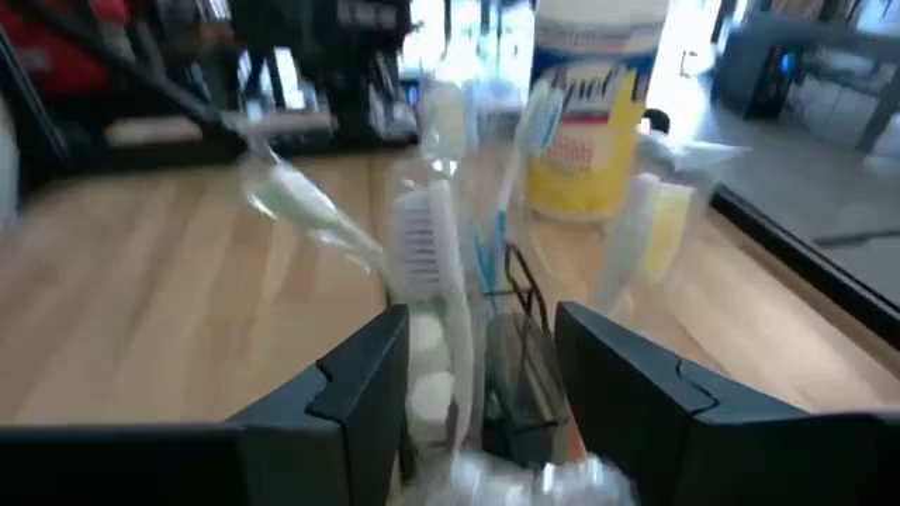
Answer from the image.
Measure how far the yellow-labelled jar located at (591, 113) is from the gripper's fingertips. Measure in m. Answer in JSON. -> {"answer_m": 0.318}
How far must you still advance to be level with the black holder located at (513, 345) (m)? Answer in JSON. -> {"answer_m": 0.080}
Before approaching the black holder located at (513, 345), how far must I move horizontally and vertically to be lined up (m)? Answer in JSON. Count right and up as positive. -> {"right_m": 0.019, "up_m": -0.055}
